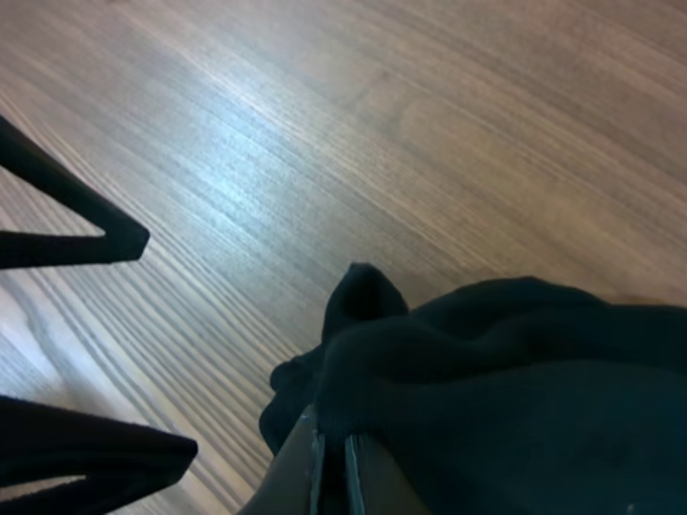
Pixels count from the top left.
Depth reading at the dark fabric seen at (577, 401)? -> 11 inches
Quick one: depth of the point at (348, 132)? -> 15 inches
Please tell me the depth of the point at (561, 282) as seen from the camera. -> 13 inches
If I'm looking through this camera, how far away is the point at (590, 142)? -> 14 inches
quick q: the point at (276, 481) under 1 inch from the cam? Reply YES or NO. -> NO
